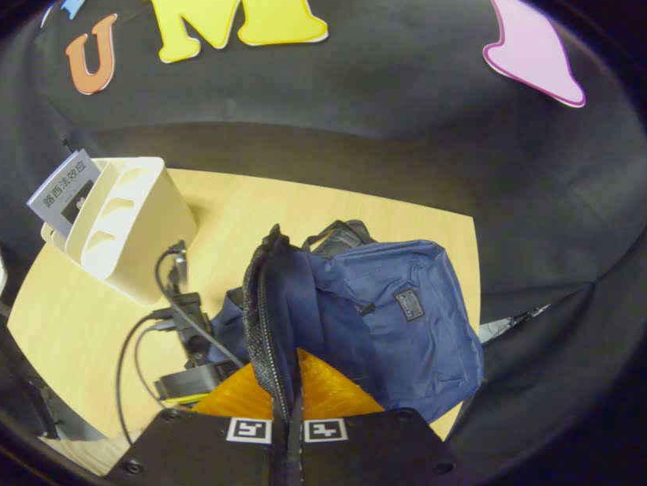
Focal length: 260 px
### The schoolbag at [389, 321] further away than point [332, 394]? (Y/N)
Y

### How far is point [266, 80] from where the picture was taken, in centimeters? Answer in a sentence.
In camera coordinates, point [266, 80] has a depth of 35.3 centimeters.

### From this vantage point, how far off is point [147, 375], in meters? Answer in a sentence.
From the viewpoint of this photo, point [147, 375] is 0.328 meters away.

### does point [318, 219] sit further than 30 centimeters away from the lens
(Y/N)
Y

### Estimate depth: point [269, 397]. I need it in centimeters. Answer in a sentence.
Point [269, 397] lies at roughly 8.4 centimeters from the camera.

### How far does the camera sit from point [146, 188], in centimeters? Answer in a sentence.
In this image, the depth of point [146, 188] is roughly 33.7 centimeters.

